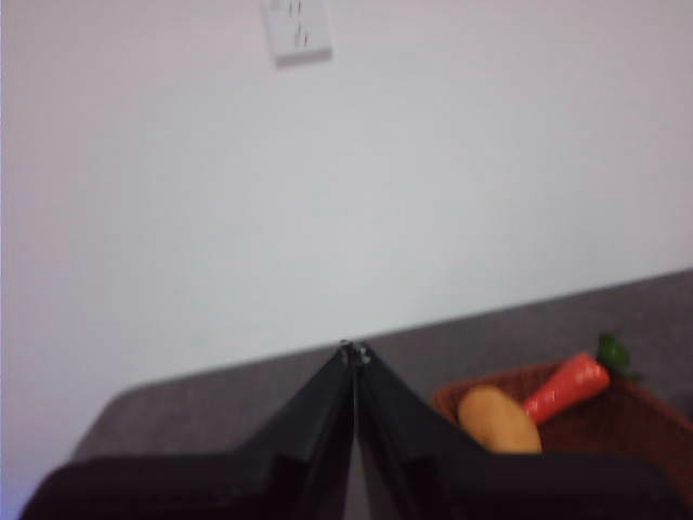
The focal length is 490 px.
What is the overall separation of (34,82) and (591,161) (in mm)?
838

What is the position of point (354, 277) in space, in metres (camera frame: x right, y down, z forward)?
(0.000, 0.028, 0.801)

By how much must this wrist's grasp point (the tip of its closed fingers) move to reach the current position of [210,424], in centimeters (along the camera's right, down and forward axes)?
(-19.1, 19.0, 52.3)

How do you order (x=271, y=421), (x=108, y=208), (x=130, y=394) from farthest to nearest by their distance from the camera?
(x=130, y=394), (x=108, y=208), (x=271, y=421)

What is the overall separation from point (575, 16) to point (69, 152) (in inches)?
30.20

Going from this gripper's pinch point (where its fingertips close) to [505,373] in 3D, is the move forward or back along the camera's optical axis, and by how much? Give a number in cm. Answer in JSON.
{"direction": "forward", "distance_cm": 40.9}

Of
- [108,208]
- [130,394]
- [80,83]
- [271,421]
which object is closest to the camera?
[271,421]

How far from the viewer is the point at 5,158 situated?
0.67 m

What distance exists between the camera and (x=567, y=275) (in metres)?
0.87

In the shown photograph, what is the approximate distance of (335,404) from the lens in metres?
0.10

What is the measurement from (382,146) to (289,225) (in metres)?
0.19

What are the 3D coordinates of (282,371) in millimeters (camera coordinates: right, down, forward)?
(-113, 172, 766)

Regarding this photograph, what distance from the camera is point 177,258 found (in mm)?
745

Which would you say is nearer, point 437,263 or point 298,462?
point 298,462

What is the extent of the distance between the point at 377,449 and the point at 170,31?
716 millimetres

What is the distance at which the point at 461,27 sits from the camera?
0.73m

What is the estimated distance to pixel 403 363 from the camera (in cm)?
73.2

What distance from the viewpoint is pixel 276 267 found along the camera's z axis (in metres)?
0.77

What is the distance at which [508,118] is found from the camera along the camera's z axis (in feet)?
2.54

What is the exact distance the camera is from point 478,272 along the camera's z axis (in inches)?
33.03

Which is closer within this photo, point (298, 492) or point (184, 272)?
point (298, 492)

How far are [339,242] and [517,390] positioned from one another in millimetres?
359

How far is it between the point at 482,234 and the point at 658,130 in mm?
343

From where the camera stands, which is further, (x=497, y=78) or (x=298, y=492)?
(x=497, y=78)

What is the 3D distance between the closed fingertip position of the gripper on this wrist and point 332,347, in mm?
696

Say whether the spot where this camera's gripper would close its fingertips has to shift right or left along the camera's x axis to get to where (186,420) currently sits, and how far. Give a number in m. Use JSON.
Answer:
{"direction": "left", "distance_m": 0.229}

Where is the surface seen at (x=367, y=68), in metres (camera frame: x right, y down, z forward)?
(0.019, -0.281, 0.722)
